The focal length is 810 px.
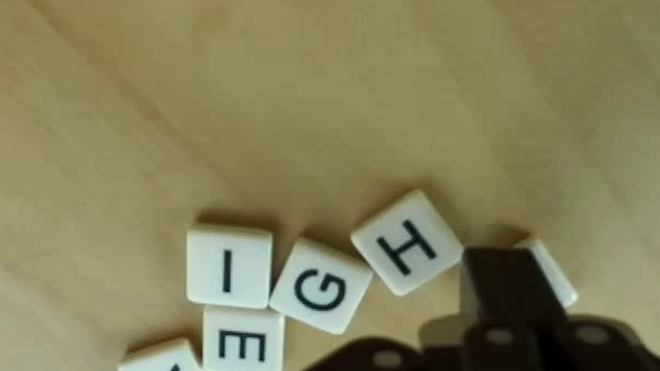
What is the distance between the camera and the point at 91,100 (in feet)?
0.567

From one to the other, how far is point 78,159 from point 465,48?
0.087m

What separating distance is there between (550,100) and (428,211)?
0.113 ft

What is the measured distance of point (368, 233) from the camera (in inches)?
6.86

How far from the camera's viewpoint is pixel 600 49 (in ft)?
0.525

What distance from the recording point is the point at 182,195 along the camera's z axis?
180 mm

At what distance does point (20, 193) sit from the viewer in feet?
0.600

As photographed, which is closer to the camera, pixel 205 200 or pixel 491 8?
pixel 491 8

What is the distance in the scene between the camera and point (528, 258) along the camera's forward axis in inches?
6.25

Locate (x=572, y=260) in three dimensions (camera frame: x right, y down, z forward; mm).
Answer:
(55, 17, 179)

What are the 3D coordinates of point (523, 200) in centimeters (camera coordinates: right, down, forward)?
(4.2, 0.3, 17.4)

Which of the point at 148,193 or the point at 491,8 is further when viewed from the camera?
the point at 148,193

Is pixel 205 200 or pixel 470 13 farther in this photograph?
pixel 205 200

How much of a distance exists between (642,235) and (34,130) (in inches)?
5.30

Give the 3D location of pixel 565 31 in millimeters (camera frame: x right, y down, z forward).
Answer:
(47, -31, 159)

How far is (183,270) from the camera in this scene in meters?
0.187

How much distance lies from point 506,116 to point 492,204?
0.067 ft

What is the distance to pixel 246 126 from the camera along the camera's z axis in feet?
0.566

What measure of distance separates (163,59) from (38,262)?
59mm

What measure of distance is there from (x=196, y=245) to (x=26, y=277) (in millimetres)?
45

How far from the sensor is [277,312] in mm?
186
